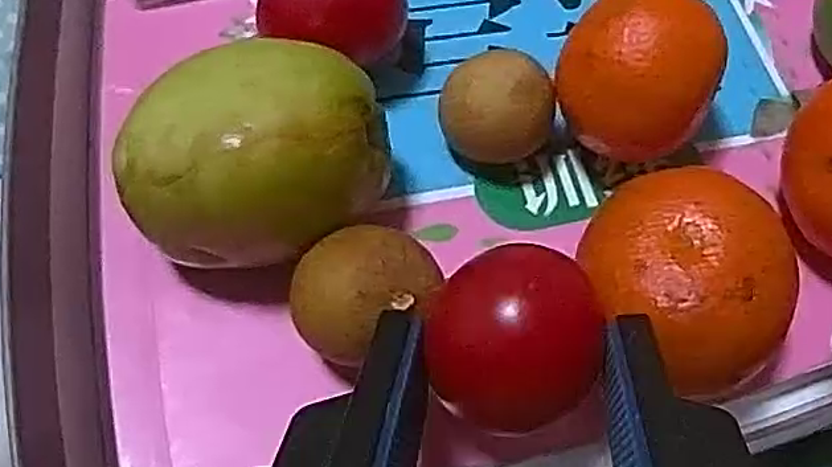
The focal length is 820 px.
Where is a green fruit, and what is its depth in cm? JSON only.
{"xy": [248, 150], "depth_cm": 12.7}
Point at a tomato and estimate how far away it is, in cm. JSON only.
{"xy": [512, 335], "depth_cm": 10.9}
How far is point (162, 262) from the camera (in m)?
0.146
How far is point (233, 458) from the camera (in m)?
0.128
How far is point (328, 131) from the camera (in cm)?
13.3
